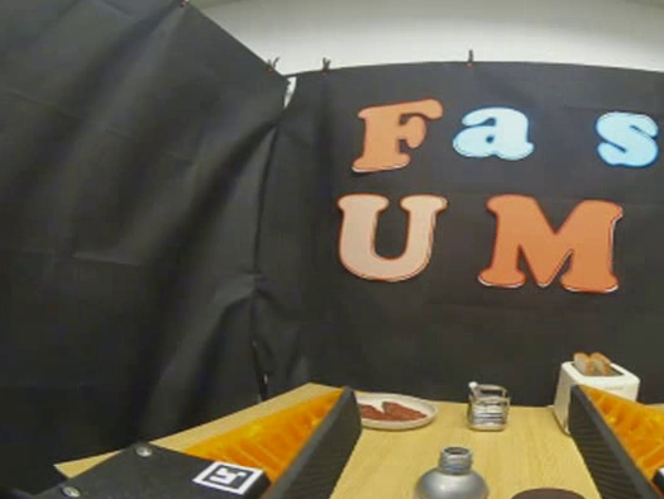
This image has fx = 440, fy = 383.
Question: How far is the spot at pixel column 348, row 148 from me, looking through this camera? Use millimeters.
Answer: 1193 millimeters

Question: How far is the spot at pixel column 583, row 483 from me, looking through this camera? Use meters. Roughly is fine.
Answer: 0.36 meters

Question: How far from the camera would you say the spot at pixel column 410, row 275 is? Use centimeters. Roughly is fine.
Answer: 100 centimeters

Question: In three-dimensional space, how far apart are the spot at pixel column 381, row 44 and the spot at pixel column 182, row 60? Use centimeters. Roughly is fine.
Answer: 94 centimeters

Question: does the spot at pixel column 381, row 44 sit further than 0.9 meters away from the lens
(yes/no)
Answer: Yes

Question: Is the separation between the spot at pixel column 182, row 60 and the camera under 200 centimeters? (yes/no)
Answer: Yes

